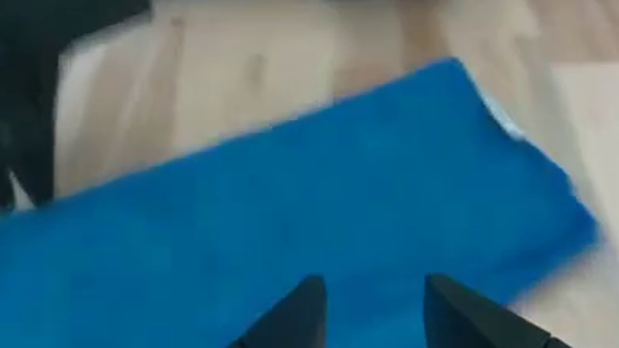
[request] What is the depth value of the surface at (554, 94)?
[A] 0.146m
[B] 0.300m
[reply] B
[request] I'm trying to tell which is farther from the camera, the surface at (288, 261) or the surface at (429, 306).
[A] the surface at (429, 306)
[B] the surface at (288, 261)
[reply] B
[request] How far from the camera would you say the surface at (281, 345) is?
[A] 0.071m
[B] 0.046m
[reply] A
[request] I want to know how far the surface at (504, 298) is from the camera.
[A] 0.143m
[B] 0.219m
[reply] B
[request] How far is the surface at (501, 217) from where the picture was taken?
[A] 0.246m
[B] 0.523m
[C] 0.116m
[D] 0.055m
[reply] A
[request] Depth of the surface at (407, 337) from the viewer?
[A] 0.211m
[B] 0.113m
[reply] A
